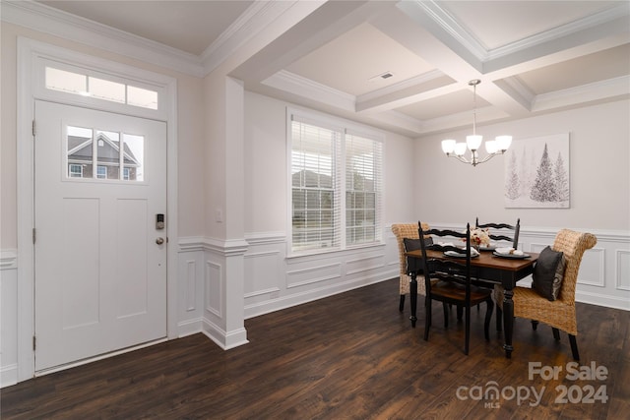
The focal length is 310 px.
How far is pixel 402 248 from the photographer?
3.85 m

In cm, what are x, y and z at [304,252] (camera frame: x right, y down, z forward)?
(-14, 58, 416)

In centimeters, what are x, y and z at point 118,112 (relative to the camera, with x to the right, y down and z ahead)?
(-176, -87, 273)

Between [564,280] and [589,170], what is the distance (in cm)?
249

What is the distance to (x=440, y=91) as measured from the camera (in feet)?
12.0

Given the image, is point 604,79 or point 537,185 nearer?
point 604,79

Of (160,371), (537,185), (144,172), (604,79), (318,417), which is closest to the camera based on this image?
(318,417)

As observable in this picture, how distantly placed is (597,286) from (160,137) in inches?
223

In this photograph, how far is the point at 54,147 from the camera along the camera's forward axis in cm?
245

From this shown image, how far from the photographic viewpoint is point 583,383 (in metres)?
2.27

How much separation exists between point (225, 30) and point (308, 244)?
267 centimetres

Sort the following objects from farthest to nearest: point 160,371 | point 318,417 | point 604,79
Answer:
point 604,79 → point 160,371 → point 318,417

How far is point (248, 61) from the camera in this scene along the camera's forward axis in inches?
105

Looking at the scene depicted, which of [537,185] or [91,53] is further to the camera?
[537,185]

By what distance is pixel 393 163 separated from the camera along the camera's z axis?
555cm

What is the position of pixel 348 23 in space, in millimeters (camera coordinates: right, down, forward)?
(247, -1358, 2219)

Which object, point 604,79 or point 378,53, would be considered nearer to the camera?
point 378,53

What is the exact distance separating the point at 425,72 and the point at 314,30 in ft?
5.97

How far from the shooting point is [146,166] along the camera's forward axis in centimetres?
288

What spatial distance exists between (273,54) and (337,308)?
2.96m

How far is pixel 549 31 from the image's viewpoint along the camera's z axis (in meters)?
2.71

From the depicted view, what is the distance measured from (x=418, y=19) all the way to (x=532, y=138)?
340cm

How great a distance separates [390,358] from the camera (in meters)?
2.64
